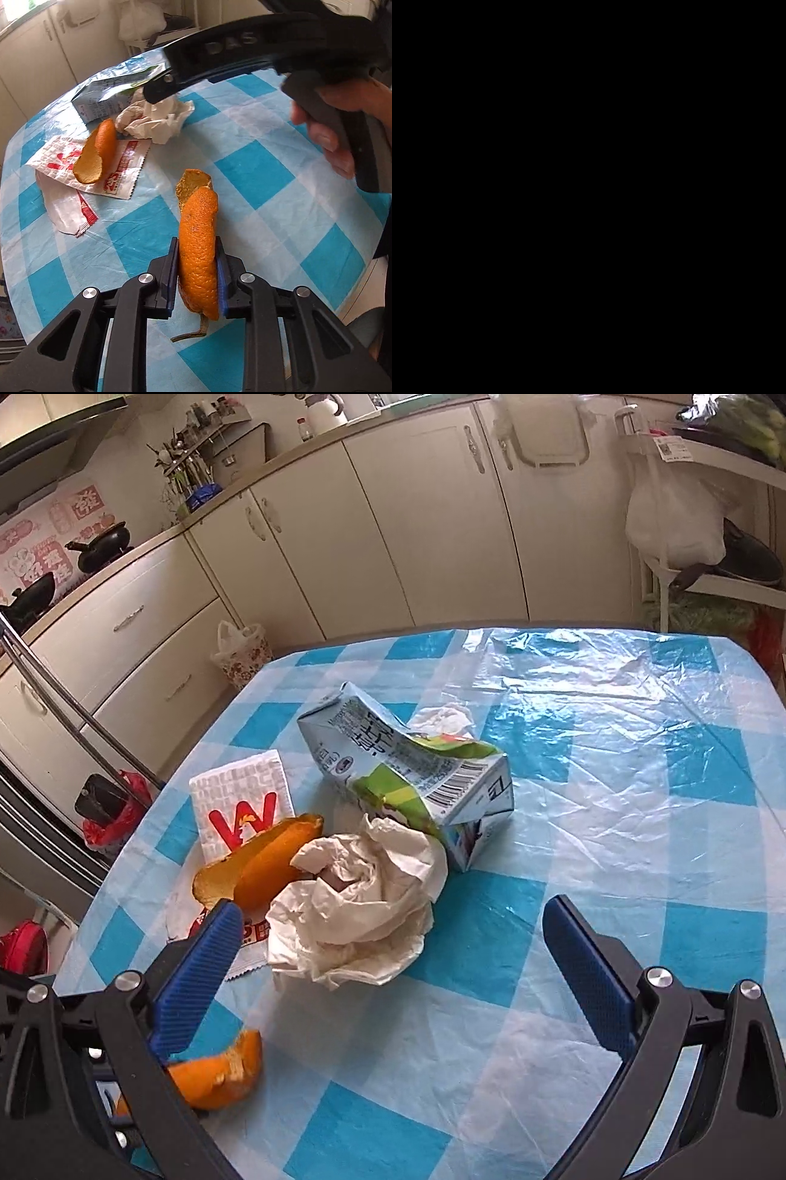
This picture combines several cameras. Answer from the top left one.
> Of the long orange peel at 199,256 and the checked tablecloth at 271,181, which one is farther from the camera? Return JSON.
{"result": "checked tablecloth"}
> Pixel 109,182 to the checked tablecloth at 271,181, how far, in cm? Return JSON.
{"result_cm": 14.9}
> Estimate the distance between the camera and the red-and-white wrapper at 122,172. (Unit: cm) Return JSON.
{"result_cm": 16.7}
> Between pixel 228,200 and pixel 241,79, what's closest to the camera? Return JSON.
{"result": "pixel 228,200"}
> Checking: how far is pixel 300,159 from my camera right now, in cm? Return JSON.
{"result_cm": 16.8}
> If I'm looking through this camera, how far away is pixel 230,187, in cm? Return JSON.
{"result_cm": 15.7}
> Estimate the real-world distance between the red-and-white wrapper at 122,172 and the long orange peel at 199,256. (Unit: cm) Return JSON.
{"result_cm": 11.4}
